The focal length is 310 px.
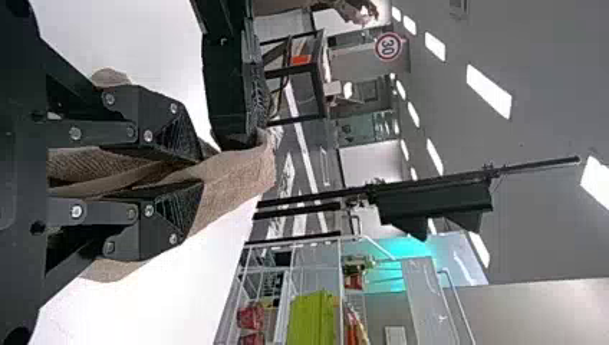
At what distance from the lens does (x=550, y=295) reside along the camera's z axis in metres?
2.00

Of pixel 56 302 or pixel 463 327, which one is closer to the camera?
pixel 56 302

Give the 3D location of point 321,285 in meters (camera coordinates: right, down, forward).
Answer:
(0.075, 0.724, 1.977)

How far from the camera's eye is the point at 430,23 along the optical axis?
5.67 meters

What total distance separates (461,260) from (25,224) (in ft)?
9.52

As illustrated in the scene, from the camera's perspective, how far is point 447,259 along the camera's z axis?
2572 millimetres

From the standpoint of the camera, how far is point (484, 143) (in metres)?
4.22

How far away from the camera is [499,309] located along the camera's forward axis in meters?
2.00

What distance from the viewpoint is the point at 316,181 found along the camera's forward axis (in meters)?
7.18

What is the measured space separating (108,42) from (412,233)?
81.04 inches

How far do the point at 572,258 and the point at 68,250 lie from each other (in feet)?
12.06

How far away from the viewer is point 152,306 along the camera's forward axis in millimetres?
446

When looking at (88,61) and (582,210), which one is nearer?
(88,61)

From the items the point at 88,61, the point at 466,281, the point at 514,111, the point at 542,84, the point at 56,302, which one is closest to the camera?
the point at 56,302

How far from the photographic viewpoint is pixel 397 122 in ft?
28.53

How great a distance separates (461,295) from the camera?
214.0cm

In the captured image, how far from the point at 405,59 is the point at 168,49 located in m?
6.11

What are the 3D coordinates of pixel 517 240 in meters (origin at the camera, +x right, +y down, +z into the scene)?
(2.479, 0.827, 3.676)

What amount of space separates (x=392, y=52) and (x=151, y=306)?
234.03 inches

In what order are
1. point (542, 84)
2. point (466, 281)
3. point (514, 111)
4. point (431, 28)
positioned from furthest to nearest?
1. point (431, 28)
2. point (514, 111)
3. point (542, 84)
4. point (466, 281)

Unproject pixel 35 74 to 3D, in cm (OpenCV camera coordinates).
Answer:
(-8.9, -3.2, 10.1)

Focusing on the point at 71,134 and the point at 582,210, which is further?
the point at 582,210

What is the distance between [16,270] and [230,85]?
0.434 ft
